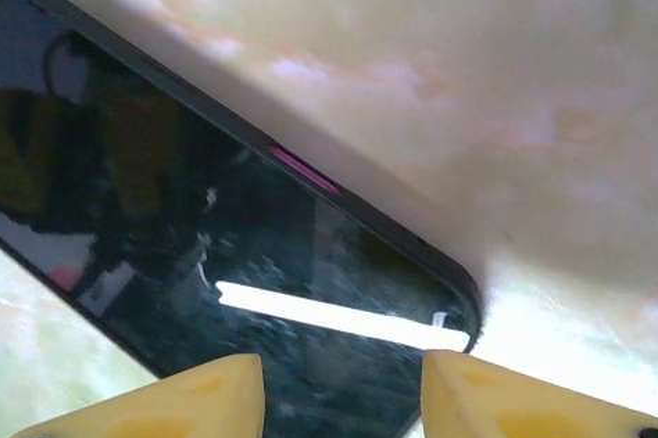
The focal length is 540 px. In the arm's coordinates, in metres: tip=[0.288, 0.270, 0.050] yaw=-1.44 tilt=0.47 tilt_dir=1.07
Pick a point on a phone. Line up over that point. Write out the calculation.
Phone: pixel (197, 241)
Going straight down, the gripper lands at: (395, 305)
Gap right in the image ≈ -0.052 m
Gap up in the image ≈ 0.011 m
Image right, in the arm's axes = (cos(yaw), sin(yaw)) = (cos(-1.44), sin(-1.44)) = (0.130, -0.991)
Image up, in the arm's axes = (-sin(yaw), cos(yaw)) = (0.991, 0.130)
Move = gap right × image right + gap up × image up = -0.052 × (0.130, -0.991) + 0.011 × (0.991, 0.130) = (0.004, 0.053) m
Target = tip + move = (0.288, 0.270) + (0.004, 0.053) = (0.292, 0.323) m
Length of the move = √(0.004² + 0.053²) = 0.053 m
Lined up before moving (within 0.02 m)? 0.053 ≥ 0.02, so no
